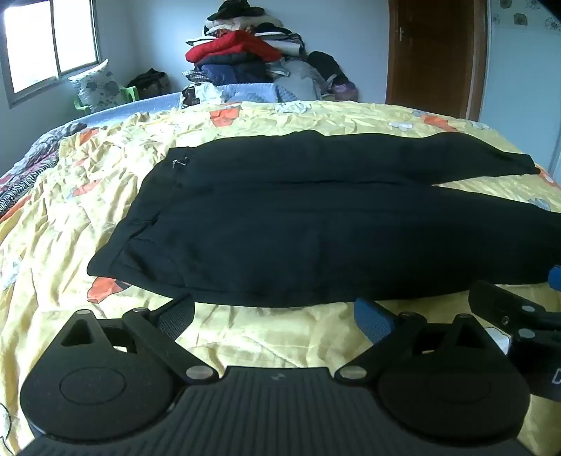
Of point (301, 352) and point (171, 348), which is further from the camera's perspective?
point (301, 352)

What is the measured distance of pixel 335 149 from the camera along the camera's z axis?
14.74 inches

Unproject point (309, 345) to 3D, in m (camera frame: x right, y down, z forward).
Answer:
(0.023, 0.081, 0.182)

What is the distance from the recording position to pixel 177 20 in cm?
186.1

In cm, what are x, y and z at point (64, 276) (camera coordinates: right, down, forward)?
(-26.4, 4.9, 24.2)

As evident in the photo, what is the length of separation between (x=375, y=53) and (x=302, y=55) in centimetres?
72.0

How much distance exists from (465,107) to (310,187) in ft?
9.04

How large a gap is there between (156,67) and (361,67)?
215.1cm

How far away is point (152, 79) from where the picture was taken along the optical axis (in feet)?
7.04

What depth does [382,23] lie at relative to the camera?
167.9cm

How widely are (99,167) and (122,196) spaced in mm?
225

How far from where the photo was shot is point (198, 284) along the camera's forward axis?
233 millimetres

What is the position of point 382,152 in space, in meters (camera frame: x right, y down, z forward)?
(0.157, -0.126, 0.360)

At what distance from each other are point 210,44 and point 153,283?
2.02 meters

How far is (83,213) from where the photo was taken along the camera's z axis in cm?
33.3

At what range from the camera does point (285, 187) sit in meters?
0.32

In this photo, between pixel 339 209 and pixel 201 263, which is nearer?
pixel 201 263

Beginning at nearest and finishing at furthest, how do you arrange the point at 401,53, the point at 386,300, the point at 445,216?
1. the point at 386,300
2. the point at 445,216
3. the point at 401,53

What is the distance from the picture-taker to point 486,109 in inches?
40.55

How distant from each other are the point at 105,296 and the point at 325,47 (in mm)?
2585

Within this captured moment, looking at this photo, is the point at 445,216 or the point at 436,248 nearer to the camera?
the point at 436,248

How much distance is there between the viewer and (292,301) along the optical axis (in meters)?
0.21

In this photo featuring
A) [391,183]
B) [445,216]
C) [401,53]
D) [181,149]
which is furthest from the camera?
[401,53]
